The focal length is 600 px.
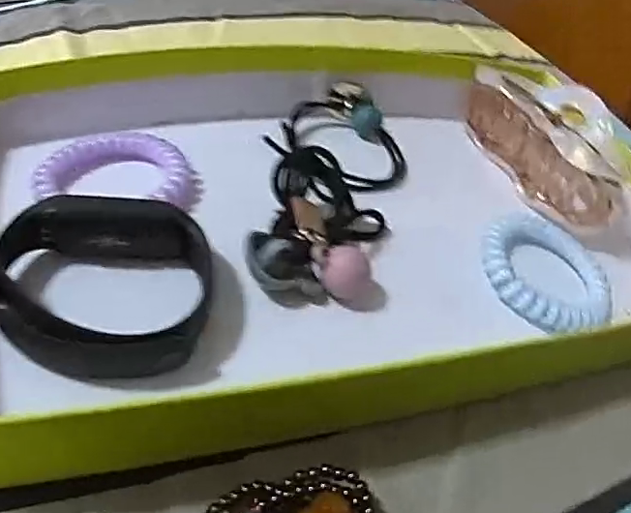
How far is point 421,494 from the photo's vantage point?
0.464 ft

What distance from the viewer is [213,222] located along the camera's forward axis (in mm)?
192

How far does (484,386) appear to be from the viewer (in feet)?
0.509

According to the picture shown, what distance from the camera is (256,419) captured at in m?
0.126

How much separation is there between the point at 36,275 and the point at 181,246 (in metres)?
0.044

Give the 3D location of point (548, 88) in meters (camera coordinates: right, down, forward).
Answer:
(0.112, -0.082, 0.259)

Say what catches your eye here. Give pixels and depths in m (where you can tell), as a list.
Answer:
- black wristband (95, 294): 0.161 m
- blue coil tie (545, 270)
- green tray (240, 410): 0.119 m
- purple coil tie (114, 173)

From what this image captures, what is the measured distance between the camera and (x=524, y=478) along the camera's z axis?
0.151 metres

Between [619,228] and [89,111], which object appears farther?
[619,228]

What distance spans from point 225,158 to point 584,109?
159mm

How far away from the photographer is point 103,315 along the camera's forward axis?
0.514ft

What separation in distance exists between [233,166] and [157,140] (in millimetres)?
29

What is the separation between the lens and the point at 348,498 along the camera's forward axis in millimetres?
126

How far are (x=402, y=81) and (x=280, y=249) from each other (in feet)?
0.435

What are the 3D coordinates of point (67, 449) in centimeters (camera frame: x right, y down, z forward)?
(-5.1, 3.9, 11.0)

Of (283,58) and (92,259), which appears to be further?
(283,58)

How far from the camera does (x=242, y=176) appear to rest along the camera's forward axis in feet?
0.701

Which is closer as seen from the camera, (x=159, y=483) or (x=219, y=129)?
(x=159, y=483)
